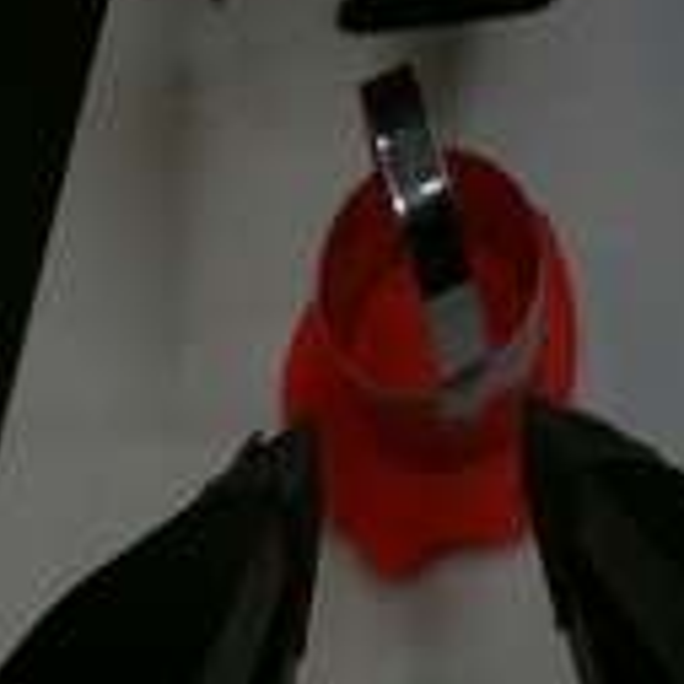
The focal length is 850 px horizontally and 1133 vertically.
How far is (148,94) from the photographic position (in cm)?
32.4

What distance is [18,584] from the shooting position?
245mm

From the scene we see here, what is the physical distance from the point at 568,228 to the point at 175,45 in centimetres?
16.6

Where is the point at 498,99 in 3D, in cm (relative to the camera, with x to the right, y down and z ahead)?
(5.4, -6.2, 28.8)

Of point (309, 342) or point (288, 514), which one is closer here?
point (288, 514)

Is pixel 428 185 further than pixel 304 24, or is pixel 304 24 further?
pixel 304 24

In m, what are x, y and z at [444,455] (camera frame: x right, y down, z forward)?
(0.027, 0.022, 0.217)

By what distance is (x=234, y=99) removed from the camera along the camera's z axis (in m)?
0.31

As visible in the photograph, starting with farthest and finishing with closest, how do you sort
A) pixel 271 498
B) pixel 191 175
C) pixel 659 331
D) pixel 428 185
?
1. pixel 191 175
2. pixel 659 331
3. pixel 428 185
4. pixel 271 498

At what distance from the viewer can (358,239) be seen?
0.24 metres

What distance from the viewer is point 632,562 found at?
3.82 inches

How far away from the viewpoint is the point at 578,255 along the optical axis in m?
0.25

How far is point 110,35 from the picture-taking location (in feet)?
1.13

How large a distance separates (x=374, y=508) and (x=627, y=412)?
0.237ft

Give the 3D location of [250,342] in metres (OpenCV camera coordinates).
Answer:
(-0.028, 0.000, 0.264)

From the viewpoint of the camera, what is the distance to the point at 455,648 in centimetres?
21.0

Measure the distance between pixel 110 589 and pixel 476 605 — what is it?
0.14 m

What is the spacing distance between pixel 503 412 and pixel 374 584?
48mm

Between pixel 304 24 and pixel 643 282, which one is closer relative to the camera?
pixel 643 282

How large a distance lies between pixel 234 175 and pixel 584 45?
0.416 ft

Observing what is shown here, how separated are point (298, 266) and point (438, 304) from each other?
0.10m

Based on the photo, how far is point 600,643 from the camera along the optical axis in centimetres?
11.6

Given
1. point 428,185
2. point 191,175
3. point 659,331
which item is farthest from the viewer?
point 191,175
